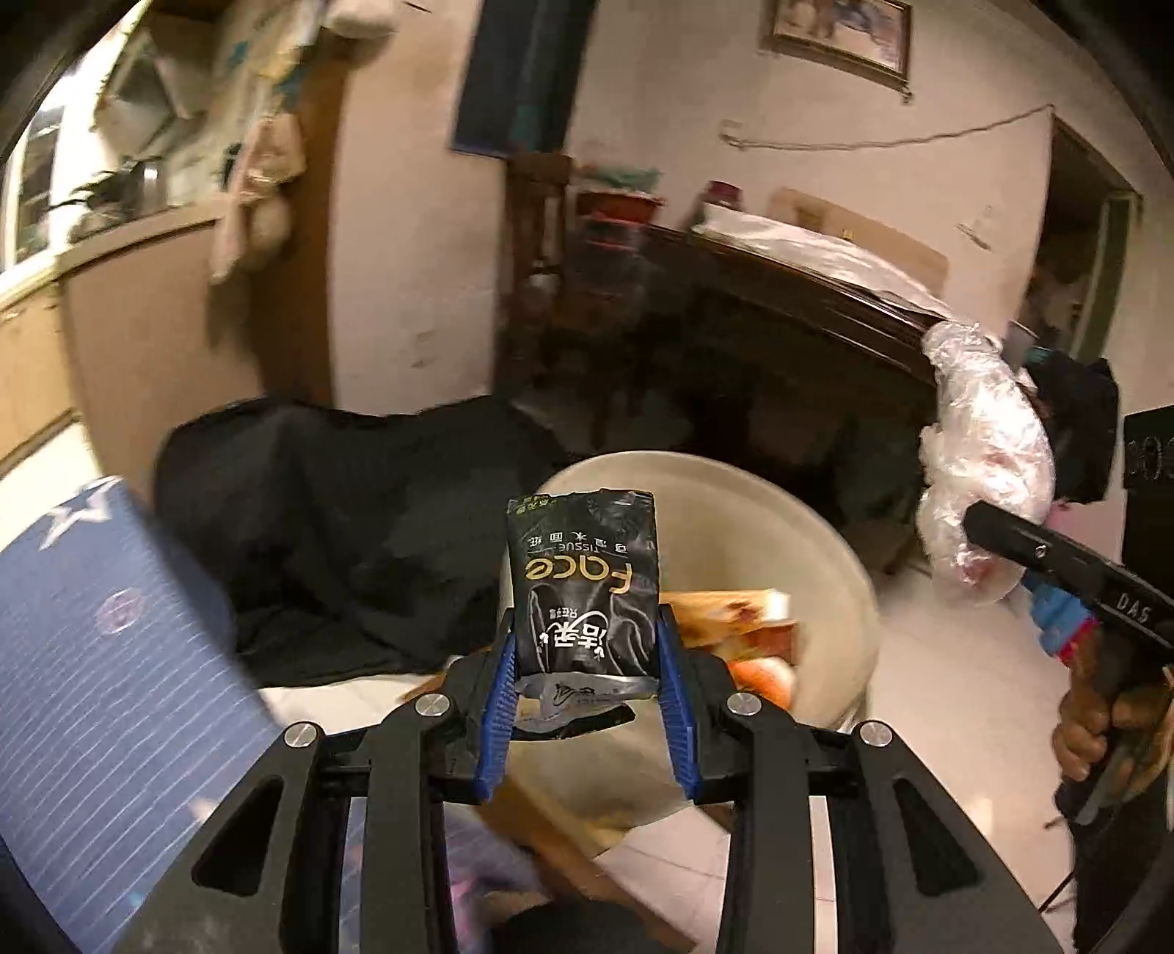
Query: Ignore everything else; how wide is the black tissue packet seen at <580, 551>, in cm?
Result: 3.5 cm
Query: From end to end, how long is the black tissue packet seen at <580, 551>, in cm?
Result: 6.1 cm
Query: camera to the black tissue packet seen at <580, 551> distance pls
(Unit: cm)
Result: 11.7 cm
